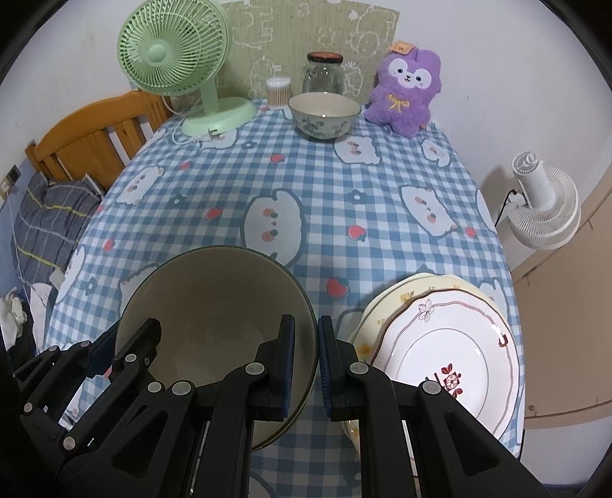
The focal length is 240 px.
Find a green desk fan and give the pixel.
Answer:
[175, 58]

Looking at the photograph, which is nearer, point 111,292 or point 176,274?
point 176,274

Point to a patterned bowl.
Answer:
(325, 115)

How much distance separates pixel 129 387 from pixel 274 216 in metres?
0.250

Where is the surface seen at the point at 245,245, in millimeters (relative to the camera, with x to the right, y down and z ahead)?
(-69, -21, 270)

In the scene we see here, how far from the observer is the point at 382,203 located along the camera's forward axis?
0.307 metres

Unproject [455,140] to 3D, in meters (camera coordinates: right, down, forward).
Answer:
(0.430, -0.350, 0.503)

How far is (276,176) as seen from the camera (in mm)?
330

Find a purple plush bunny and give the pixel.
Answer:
(405,92)

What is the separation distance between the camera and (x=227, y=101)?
0.433 metres

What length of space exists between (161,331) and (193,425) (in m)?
0.101

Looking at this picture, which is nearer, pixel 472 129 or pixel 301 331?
pixel 301 331

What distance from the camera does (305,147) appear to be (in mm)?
368

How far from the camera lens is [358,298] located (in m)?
0.242

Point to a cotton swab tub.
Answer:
(278, 92)

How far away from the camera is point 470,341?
0.189 metres

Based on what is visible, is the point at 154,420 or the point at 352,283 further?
the point at 352,283

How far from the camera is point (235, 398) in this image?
0.205 ft

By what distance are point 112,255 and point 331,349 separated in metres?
0.335

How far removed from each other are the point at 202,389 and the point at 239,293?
0.087 m

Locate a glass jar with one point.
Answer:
[323,72]

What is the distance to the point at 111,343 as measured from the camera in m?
0.106
